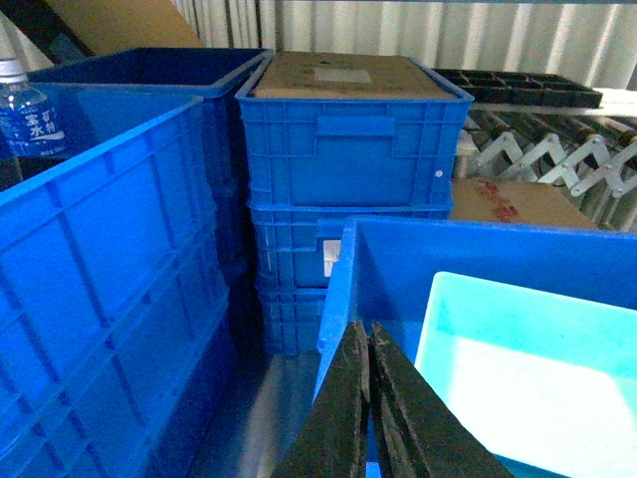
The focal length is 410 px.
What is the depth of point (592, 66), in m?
1.443
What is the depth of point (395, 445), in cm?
7.9
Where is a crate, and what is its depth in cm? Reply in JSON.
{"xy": [317, 151], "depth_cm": 56.6}
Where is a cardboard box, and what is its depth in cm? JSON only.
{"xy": [297, 74], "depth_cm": 67.5}
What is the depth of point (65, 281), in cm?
32.1
